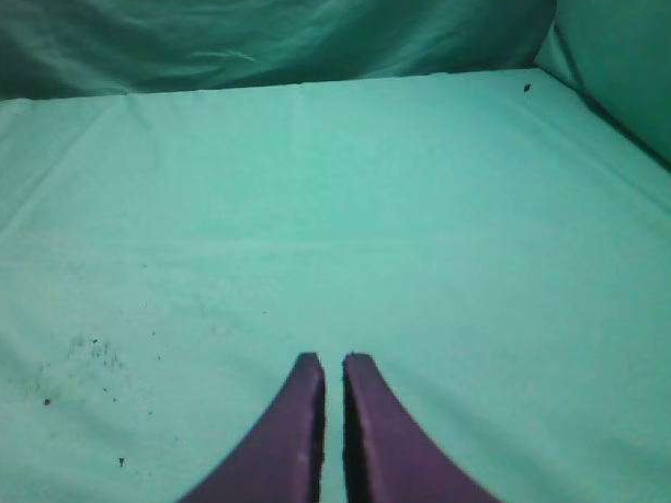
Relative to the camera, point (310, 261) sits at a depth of 39.5 cm.
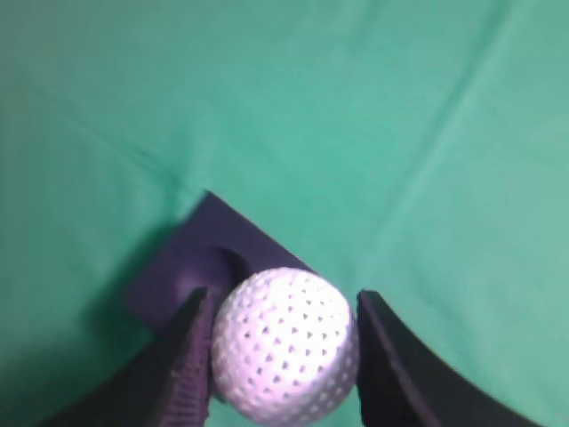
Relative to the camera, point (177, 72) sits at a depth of 29.7 cm.
